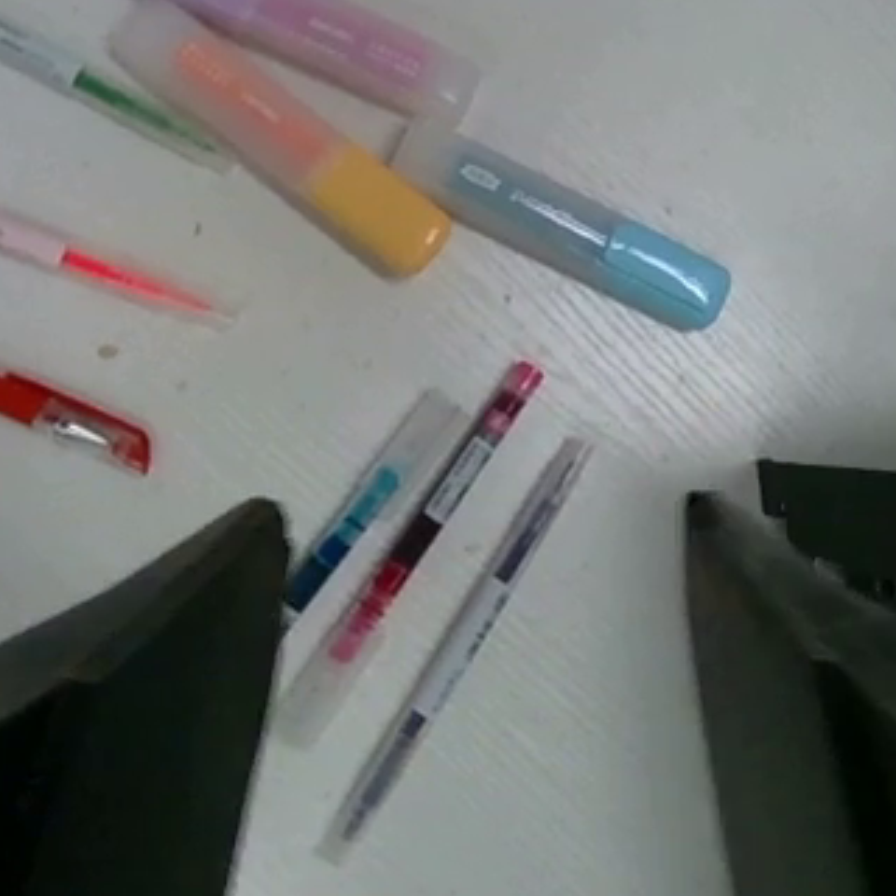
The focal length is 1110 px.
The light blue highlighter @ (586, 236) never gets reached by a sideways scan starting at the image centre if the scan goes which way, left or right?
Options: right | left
left
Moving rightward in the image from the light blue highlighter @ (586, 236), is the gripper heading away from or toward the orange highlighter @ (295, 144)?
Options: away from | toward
away from
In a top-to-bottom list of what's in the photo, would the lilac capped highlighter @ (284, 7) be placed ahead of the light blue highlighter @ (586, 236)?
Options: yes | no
yes
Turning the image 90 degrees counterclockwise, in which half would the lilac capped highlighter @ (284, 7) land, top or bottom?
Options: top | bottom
bottom
